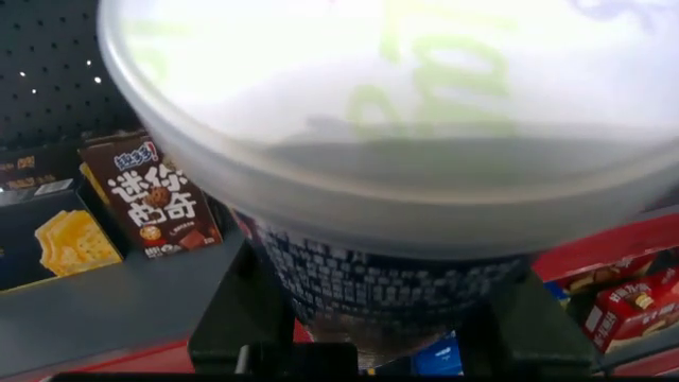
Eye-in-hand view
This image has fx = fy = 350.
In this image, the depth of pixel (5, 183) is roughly 44.7 cm.
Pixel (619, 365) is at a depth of 63.5 cm.
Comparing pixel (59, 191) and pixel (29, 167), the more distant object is pixel (29, 167).
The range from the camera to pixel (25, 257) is 37.0 cm.
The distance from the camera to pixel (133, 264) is 39.7 cm.
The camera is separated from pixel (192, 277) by 37.6 cm.
